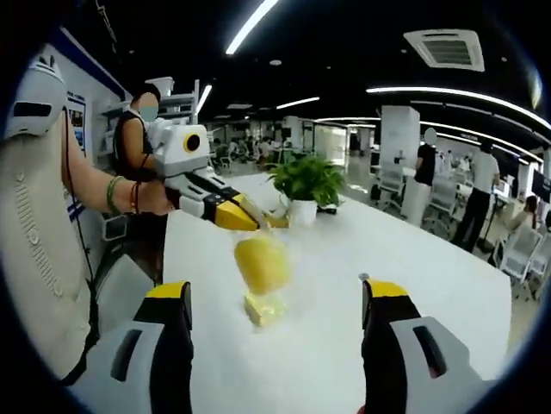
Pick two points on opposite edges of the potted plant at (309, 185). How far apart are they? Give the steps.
True span ≈ 28.1 cm
Endpoints: (288, 197), (340, 169)
Apparent span = √((340 − 288)² + (197 − 169)²) = 59 px
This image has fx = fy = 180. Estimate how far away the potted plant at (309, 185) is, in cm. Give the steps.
Distance from the camera = focal length × true span ÷ apparent span = 180 × 28.1 ÷ 59 = 85.7 cm
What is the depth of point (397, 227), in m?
0.826
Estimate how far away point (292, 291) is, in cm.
48.4
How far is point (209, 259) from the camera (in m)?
0.615
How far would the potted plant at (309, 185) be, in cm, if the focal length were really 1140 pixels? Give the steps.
Distance from the camera = focal length × true span ÷ apparent span = 1140 × 28.1 ÷ 59 = 542.9 cm
